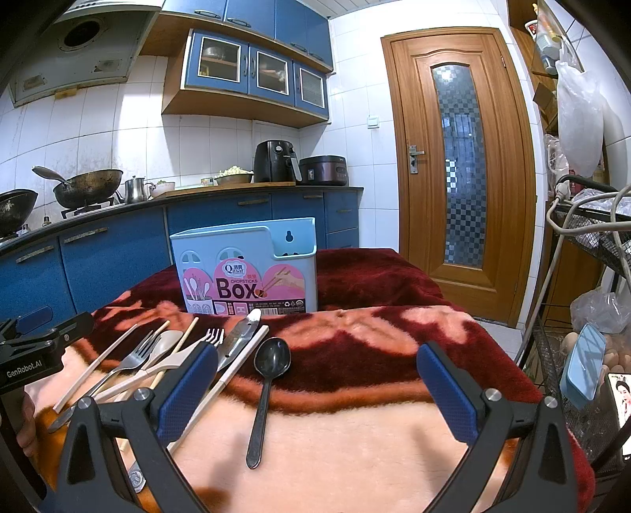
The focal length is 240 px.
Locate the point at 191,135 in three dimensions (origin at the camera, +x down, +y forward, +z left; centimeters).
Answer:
(-77.5, 106.6, 70.1)

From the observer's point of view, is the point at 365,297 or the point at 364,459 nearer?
the point at 364,459

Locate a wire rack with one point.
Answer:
(549,358)

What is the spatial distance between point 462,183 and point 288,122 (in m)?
1.239

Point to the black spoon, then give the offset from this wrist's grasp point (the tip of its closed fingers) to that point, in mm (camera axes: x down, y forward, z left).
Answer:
(268, 376), offset (42, 42, 37)

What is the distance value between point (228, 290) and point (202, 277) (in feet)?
0.129

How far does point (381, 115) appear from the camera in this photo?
1.283 metres

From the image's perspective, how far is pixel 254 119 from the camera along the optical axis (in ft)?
4.398

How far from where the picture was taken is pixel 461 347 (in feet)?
0.617

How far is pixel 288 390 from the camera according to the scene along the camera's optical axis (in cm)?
16.2

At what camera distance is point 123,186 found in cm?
83.3

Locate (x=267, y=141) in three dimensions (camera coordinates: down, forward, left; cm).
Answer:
(-73.3, 118.3, 27.2)

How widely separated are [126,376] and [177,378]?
168mm

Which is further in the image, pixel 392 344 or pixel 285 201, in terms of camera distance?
pixel 285 201

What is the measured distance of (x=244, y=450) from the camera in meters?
0.111

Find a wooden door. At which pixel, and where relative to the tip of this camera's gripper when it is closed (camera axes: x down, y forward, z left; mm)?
(457, 165), offset (-659, 992, -815)

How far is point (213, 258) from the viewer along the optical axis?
0.894 feet

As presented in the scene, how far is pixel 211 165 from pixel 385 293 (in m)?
1.305

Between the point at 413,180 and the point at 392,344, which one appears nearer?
the point at 392,344

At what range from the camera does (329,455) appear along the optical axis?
4.23 inches
